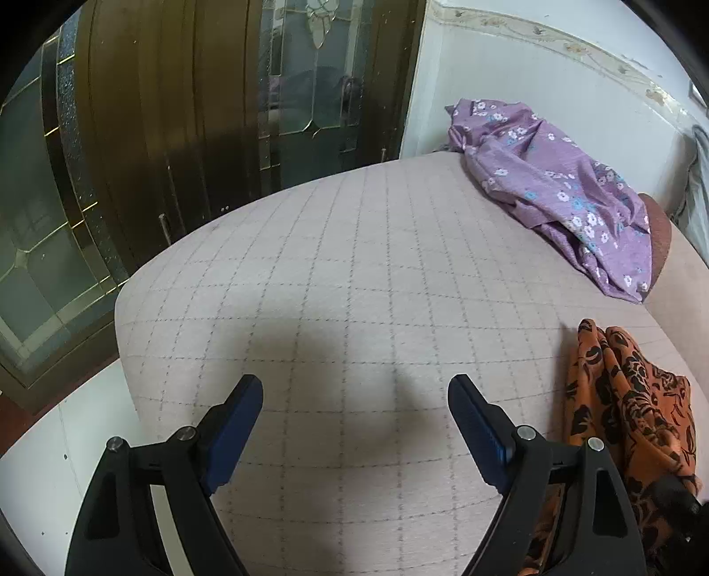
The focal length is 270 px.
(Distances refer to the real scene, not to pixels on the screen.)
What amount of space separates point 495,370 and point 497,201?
0.369m

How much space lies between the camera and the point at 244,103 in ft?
1.560

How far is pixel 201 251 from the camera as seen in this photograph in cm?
25.1

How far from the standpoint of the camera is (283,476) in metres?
0.131

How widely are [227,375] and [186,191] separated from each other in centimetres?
55.9

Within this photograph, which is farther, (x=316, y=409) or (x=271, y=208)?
(x=271, y=208)

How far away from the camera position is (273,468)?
133 mm

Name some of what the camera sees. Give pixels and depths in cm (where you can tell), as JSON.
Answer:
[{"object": "purple cloth", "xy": [559, 191], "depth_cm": 32.6}, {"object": "dark wooden door", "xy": [177, 111], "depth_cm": 37.3}, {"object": "wall", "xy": [532, 89]}, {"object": "bed", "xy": [355, 266], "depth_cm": 25.4}]

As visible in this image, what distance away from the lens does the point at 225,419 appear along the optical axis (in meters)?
0.076

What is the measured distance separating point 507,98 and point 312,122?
0.659 m

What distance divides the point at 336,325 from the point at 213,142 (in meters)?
0.575

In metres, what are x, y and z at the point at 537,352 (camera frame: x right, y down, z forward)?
(0.176, 0.045, 0.213)

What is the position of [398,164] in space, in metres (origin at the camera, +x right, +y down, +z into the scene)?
(0.089, -0.273, 0.476)

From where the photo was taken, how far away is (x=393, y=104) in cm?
78.8

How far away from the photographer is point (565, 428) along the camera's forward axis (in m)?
0.159

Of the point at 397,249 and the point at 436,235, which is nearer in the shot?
the point at 397,249

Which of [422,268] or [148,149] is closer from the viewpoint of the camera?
[422,268]

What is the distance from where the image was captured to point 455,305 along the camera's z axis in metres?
0.237
